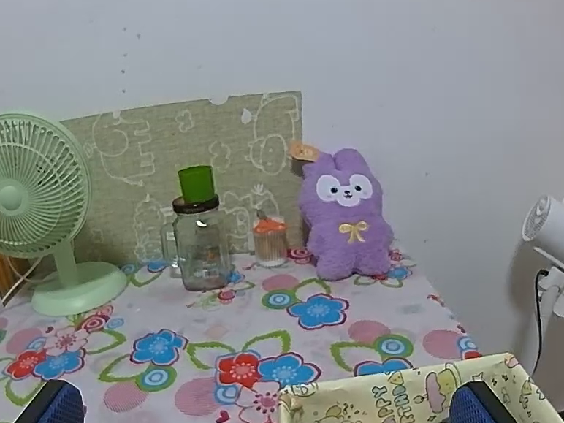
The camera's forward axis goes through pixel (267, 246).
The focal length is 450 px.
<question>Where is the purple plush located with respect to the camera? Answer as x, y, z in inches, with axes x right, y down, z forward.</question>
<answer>(4.6, -3.5, 27.3)</answer>
